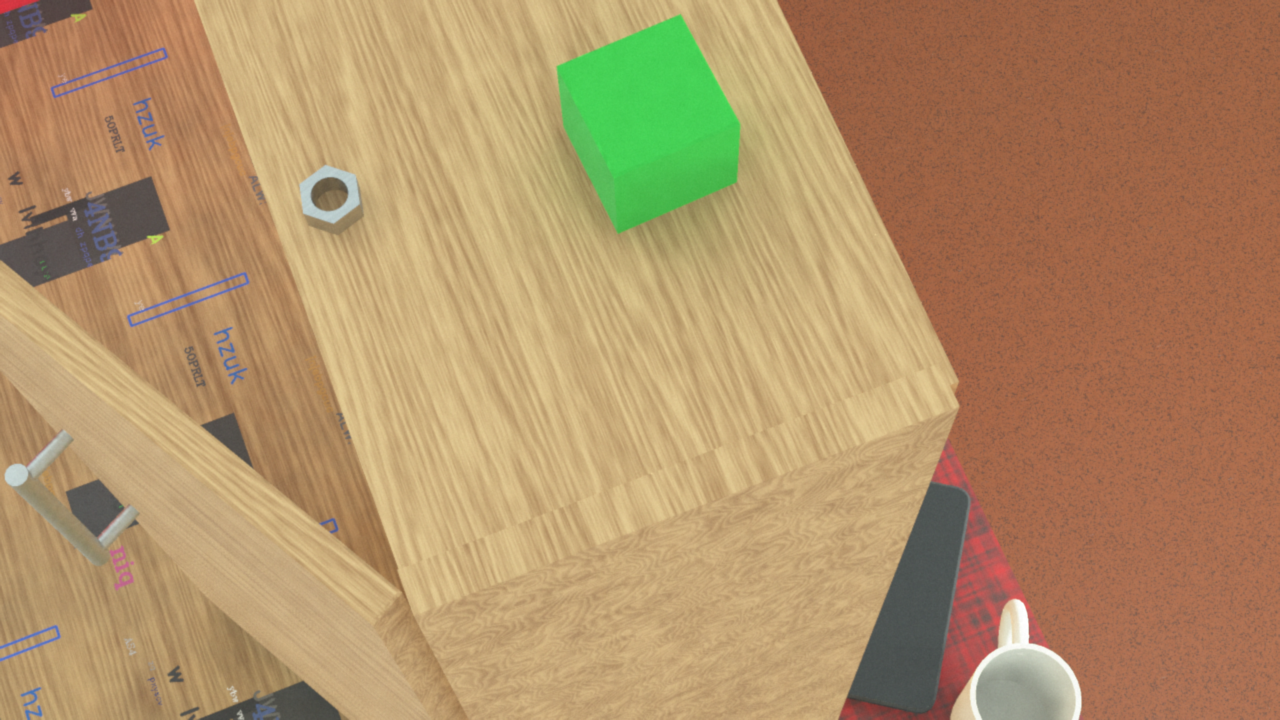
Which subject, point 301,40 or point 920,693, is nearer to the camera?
point 301,40

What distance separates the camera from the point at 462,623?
0.673 metres

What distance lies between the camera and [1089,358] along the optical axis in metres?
2.311

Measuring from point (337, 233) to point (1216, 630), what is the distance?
1.710 metres

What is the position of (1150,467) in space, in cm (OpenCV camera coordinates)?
(57.1, 12.0, 226.4)

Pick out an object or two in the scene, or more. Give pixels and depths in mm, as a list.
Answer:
- nut (325, 184): 691 mm

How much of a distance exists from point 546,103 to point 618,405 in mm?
115

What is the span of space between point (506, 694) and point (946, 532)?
602 millimetres

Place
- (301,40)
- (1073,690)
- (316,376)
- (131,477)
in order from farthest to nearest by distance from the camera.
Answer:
(316,376)
(1073,690)
(131,477)
(301,40)

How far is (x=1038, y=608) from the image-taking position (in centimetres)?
221.0

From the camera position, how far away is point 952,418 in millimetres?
674

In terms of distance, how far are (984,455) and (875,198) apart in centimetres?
33.7

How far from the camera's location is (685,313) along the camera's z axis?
2.224 ft

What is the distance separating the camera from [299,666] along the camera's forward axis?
1.203 meters

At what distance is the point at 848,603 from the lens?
88.7cm

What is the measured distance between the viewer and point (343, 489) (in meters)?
1.366

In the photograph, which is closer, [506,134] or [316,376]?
[506,134]

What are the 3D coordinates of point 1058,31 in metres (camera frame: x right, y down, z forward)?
(0.509, -0.399, 2.461)
